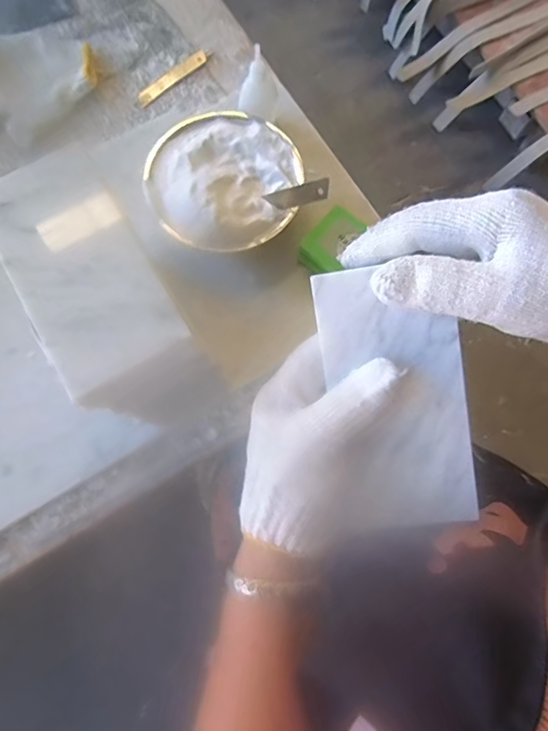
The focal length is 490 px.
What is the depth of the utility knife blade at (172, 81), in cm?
54.8
